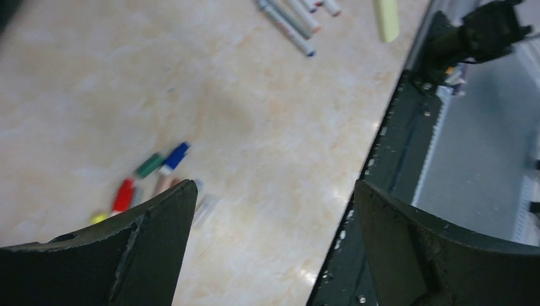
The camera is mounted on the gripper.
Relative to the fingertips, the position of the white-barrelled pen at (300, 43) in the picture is higher.
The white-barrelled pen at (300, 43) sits 30.6 centimetres from the gripper's fingertips.
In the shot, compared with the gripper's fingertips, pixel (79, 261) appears lower.
